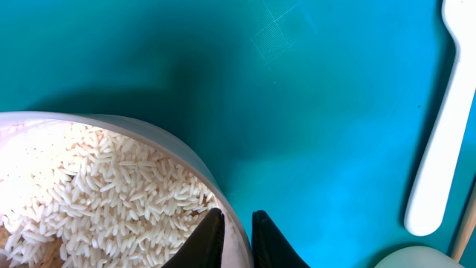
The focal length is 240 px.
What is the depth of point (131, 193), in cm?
10.5
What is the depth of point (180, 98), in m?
0.111
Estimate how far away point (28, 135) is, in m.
0.096
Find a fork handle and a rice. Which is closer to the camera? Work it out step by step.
Fork handle: pixel (432, 184), depth: about 13.6 cm
Rice: pixel (106, 196), depth: about 10.2 cm
Compare the depths: 10.2 < 13.6
Answer: rice
